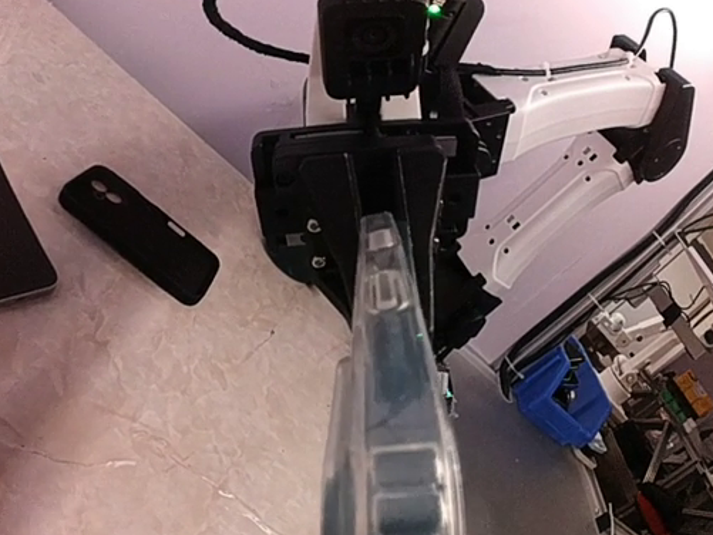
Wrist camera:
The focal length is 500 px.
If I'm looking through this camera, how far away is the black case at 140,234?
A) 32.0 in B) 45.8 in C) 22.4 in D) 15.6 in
D) 15.6 in

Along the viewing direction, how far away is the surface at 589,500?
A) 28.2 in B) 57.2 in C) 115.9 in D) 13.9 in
A) 28.2 in

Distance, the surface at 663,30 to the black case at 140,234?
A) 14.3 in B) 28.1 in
B) 28.1 in

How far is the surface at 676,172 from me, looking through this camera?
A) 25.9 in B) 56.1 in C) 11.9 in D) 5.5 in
A) 25.9 in

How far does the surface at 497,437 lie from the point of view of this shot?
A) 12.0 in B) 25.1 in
B) 25.1 in

